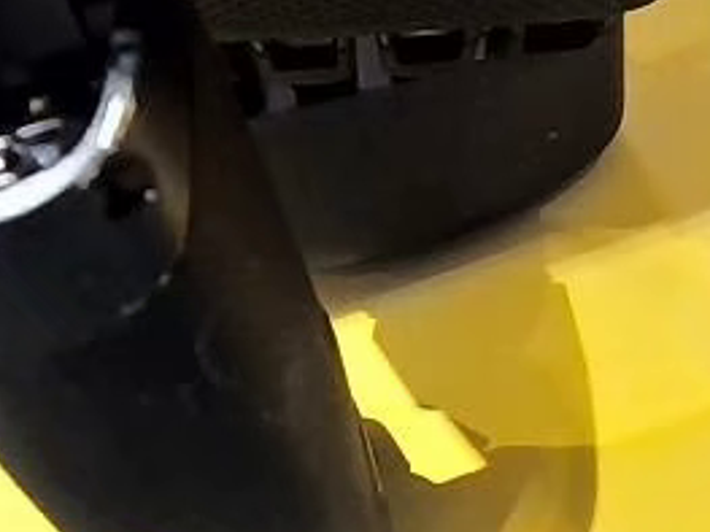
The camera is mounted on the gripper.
Question: Tell me the distance from the viewpoint to the spot at 489,430. Give it in millimetres. Reply in plain English.
Answer: The depth is 118 millimeters.

Question: what depth is the spot at 408,344 at
Give it in millimetres. Reply in plain English.
Answer: About 138 millimeters.

Question: What distance separates the spot at 93,287 from the spot at 230,174, in millimetres? Reply in plain English.
Answer: They're about 13 millimeters apart.

